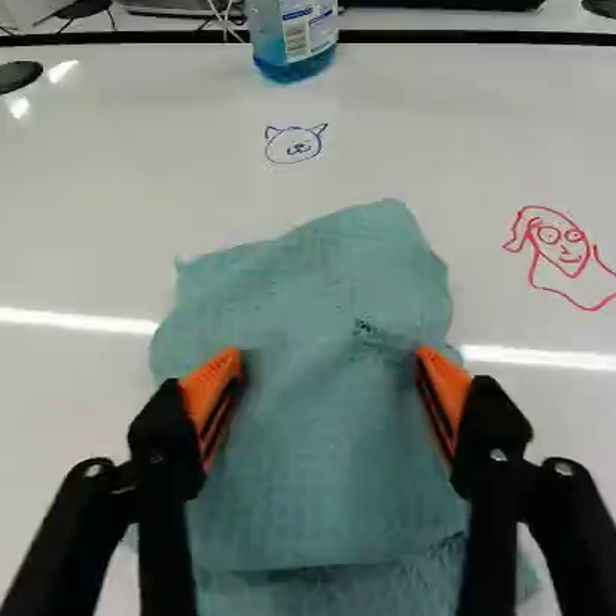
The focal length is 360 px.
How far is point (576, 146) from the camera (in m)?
0.341
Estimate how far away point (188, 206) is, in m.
0.307
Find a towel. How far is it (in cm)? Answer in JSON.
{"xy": [326, 472], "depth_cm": 15.2}
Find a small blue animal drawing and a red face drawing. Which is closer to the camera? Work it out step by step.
Small blue animal drawing: at (292, 143), depth ≈ 35.5 cm
Red face drawing: at (558, 244), depth ≈ 27.3 cm
Depths: 27.3 < 35.5
Closer to the camera: red face drawing
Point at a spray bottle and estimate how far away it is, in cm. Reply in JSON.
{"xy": [292, 3], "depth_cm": 36.3}
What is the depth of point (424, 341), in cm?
18.5
